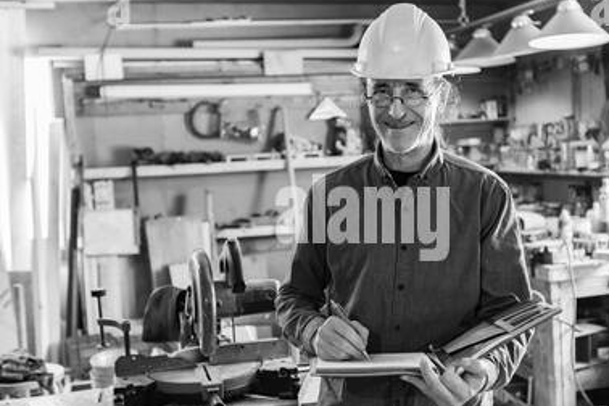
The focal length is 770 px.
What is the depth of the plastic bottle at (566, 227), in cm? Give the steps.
Edge pixels: (566, 207), (566, 242)
Physical size: about 14.1 cm
Size in the image = 242 - 207 = 35 px
Distance from the camera = focal length * physical size / size in the image = 770 * 14.1 / 35 = 310.2 cm
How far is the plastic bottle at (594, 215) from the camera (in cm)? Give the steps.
Edge pixels: (594, 202), (599, 232)
Physical size: about 12.8 cm
Size in the image = sqrt((599 - 594)^2 + (232 - 202)^2) = 30 px
Distance from the camera = focal length * physical size / size in the image = 770 * 12.8 / 30 = 328.5 cm
